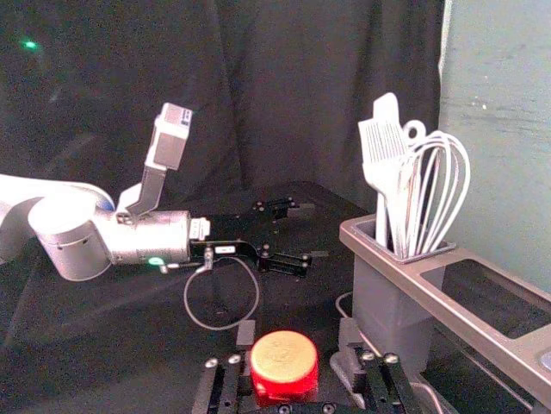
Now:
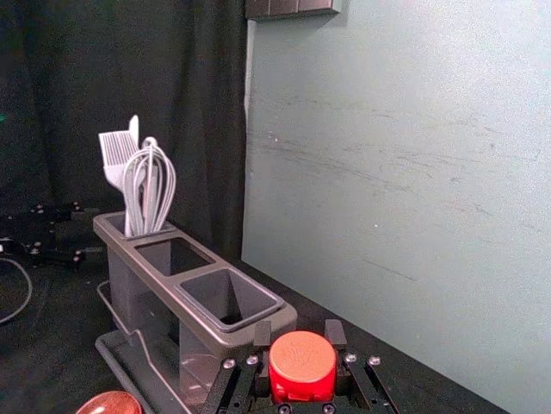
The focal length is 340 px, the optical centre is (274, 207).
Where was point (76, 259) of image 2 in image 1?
[305, 264]
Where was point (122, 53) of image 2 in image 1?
[306, 27]
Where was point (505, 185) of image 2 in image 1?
out of view
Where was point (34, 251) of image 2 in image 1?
[264, 255]
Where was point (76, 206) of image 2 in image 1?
[291, 202]
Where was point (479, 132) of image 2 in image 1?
out of view
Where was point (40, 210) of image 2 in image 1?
[261, 207]
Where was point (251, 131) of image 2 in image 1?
[446, 99]
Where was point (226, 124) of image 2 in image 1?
[416, 94]
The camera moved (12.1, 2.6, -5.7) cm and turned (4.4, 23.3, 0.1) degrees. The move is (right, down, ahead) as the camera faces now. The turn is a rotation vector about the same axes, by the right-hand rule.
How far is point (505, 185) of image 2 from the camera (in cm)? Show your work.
Match in image 1: out of view, so can't triangulate
Depth by eye ≈ 57.9 cm
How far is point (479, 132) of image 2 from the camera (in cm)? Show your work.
Match in image 1: out of view, so can't triangulate
Depth by eye ≈ 59.0 cm
